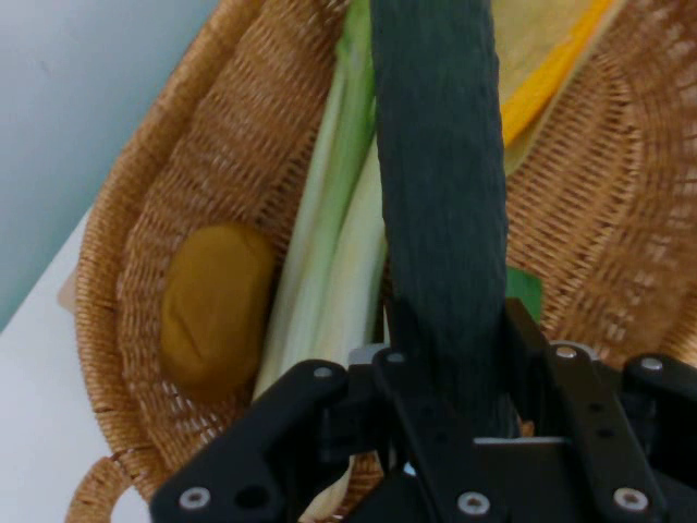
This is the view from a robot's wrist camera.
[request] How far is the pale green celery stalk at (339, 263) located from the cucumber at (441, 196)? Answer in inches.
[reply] 6 inches.
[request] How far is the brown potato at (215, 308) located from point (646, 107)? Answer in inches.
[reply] 10 inches.
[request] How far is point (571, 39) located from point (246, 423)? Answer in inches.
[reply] 9 inches.
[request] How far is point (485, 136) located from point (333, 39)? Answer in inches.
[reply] 9 inches.
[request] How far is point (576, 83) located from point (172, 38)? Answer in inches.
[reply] 10 inches.
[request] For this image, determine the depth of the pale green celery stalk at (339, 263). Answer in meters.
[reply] 0.33 meters.
